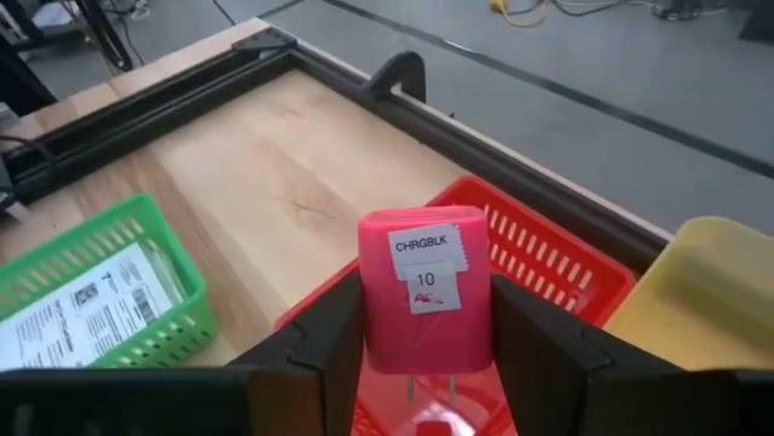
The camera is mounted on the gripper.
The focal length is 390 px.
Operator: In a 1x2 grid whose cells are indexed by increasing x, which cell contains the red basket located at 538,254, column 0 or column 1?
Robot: column 1
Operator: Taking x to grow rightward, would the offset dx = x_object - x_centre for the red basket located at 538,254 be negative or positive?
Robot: positive
